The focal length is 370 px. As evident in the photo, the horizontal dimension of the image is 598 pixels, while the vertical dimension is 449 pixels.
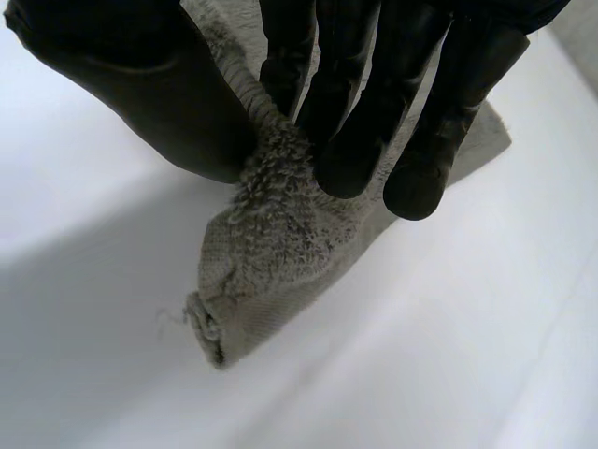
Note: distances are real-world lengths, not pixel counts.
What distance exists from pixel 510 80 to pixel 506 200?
0.632ft

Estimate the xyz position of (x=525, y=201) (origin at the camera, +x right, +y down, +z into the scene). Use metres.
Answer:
(0.229, -0.020, 0.365)

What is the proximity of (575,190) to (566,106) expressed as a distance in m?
0.150

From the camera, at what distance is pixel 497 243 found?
328 millimetres

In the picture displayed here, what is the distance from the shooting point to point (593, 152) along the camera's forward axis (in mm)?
486

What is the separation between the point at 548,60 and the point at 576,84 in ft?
0.202

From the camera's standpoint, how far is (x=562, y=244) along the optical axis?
37.1 cm

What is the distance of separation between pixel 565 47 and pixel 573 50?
0.012 meters

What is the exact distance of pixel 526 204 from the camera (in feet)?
1.193

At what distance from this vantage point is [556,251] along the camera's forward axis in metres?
0.363

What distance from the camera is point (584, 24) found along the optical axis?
0.540m

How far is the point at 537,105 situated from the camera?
45.7cm

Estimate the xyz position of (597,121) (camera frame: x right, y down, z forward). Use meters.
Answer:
(0.438, -0.145, 0.529)

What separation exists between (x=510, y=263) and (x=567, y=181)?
174 mm

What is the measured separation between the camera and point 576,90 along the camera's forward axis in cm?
53.5

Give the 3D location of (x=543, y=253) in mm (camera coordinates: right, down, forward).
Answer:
(239, 31, 353)

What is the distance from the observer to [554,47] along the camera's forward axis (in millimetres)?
556
